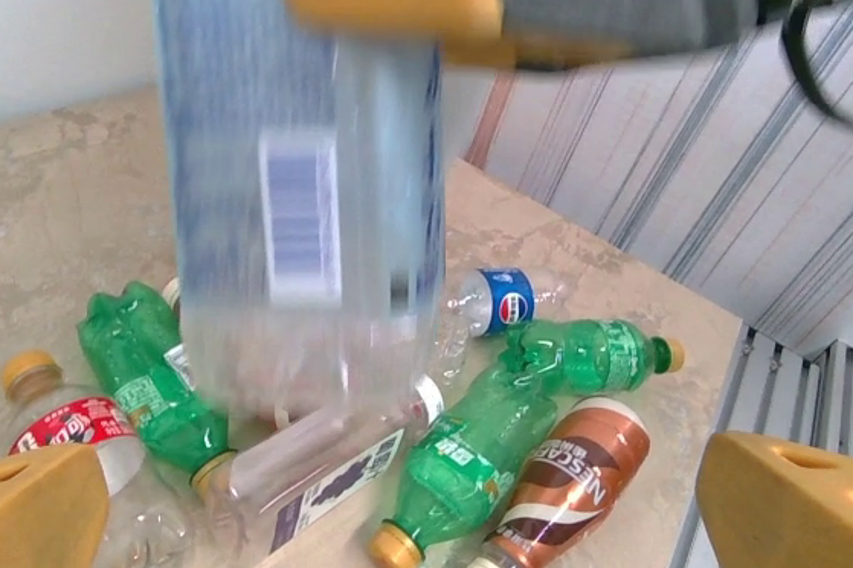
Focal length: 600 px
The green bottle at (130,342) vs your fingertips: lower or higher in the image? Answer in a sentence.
In the image, the green bottle at (130,342) appears higher than the fingertips.
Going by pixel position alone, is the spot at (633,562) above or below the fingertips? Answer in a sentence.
The spot at (633,562) appears below the fingertips in the image.
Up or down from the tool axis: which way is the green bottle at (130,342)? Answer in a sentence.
It's down.
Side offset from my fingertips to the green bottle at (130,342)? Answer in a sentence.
That's 171mm left.
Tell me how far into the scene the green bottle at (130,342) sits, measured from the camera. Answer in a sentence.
The depth is 382mm.
